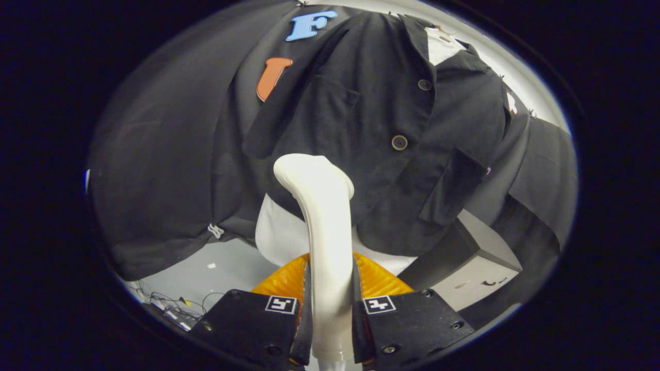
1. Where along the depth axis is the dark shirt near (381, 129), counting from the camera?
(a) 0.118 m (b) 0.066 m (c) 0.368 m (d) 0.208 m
d
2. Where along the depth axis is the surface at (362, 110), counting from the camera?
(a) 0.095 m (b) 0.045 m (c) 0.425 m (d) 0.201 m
d
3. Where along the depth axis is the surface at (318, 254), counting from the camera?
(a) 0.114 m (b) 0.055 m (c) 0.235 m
a
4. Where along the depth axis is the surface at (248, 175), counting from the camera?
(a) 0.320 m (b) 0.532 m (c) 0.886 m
c
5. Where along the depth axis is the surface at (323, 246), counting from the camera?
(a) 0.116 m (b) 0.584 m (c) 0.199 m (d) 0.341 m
a
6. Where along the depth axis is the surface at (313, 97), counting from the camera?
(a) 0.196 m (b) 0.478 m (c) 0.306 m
a
